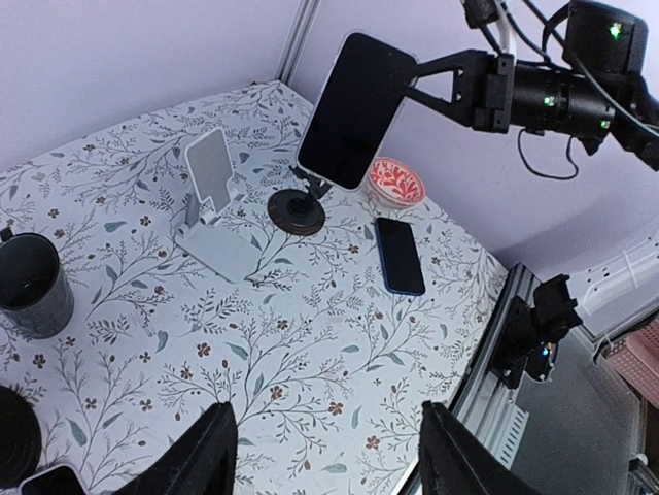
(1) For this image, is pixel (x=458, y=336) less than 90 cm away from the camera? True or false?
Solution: true
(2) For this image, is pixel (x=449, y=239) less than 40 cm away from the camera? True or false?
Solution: false
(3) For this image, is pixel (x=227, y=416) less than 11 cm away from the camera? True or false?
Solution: true
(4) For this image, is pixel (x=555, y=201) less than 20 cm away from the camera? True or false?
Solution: false
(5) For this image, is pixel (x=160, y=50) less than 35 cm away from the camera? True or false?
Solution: false
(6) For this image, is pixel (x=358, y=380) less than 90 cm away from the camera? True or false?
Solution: true
